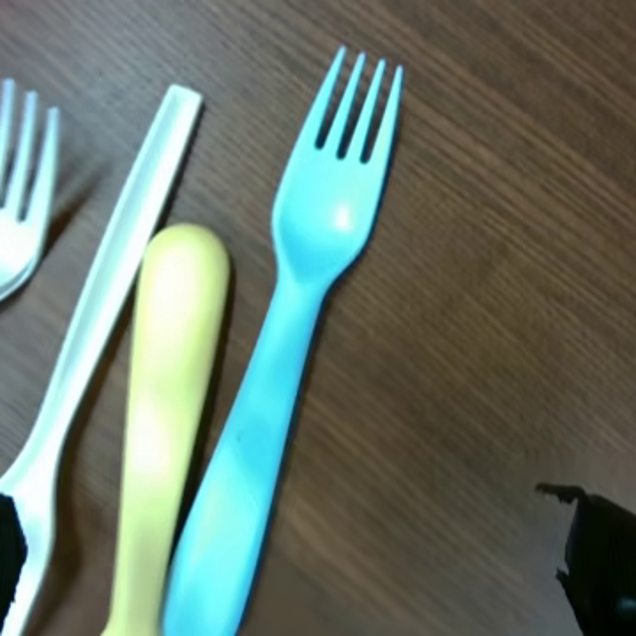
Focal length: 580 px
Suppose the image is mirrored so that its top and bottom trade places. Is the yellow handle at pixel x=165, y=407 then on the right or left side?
left
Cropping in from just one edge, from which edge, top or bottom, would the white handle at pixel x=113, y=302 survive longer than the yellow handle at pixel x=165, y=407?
bottom
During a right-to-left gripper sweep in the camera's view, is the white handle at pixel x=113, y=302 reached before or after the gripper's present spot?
after
